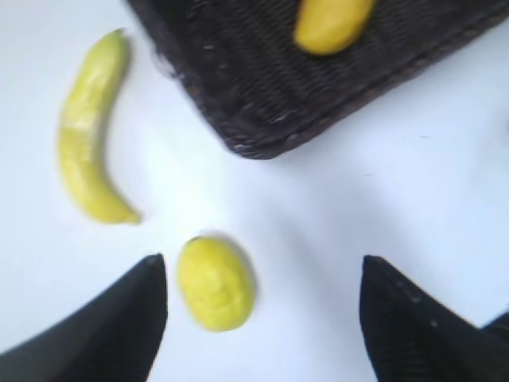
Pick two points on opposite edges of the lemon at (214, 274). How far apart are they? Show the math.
True size ~ 8.7 cm
Edges: (203, 235), (230, 330)
Size in the image = sqrt((230 - 203)**2 + (330 - 235)**2) = 99 px
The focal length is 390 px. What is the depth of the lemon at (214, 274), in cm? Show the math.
Depth = focal length * true size / size in the image = 390 * 8.7 / 99 = 34.3 cm
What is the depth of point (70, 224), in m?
0.393
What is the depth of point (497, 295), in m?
0.362
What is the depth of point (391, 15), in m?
0.377
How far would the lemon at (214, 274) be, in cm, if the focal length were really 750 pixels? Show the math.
Depth = focal length * true size / size in the image = 750 * 8.7 / 99 = 65.9 cm
